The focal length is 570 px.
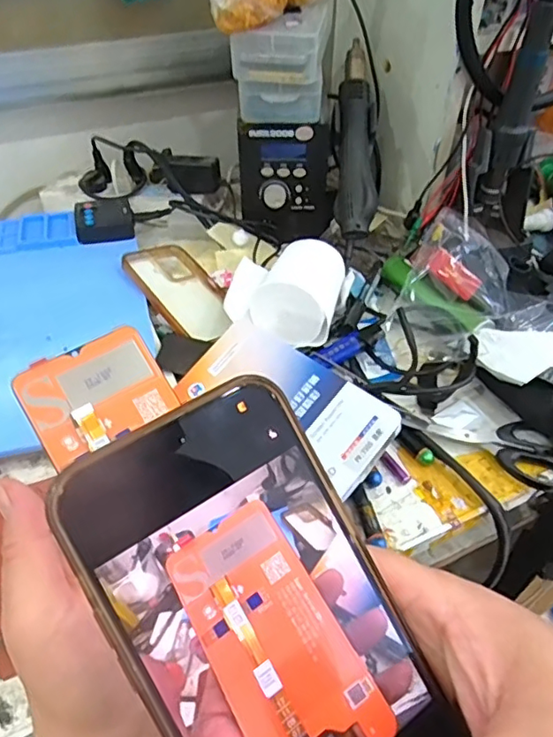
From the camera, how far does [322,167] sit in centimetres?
68.7

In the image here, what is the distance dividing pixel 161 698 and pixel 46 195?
0.773 meters

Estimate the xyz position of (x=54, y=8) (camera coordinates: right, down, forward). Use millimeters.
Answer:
(-267, -433, 684)

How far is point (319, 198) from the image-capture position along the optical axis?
71.6 centimetres

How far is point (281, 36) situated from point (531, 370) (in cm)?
41.0

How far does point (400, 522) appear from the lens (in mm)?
457

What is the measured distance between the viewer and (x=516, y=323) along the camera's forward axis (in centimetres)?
55.6

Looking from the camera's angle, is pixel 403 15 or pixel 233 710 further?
pixel 403 15

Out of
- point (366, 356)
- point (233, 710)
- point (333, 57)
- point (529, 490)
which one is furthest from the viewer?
point (333, 57)

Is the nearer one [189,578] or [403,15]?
[189,578]

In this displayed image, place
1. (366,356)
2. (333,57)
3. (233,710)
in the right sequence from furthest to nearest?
1. (333,57)
2. (366,356)
3. (233,710)

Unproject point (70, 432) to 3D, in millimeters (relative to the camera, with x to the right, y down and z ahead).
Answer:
(-106, 33, 292)

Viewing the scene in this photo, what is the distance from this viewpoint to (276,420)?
0.185m

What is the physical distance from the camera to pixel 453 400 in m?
0.561

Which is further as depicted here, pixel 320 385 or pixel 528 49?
pixel 528 49

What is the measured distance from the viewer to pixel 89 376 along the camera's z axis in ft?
0.996

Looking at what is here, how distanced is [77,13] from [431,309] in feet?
1.839

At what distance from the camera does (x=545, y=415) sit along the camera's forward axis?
508 millimetres

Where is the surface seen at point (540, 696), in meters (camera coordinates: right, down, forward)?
(0.077, 0.096, 0.167)

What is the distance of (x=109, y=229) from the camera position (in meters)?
0.716

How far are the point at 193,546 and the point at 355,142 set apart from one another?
600 mm

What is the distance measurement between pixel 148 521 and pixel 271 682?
61 millimetres

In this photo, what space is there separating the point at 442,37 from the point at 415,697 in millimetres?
656
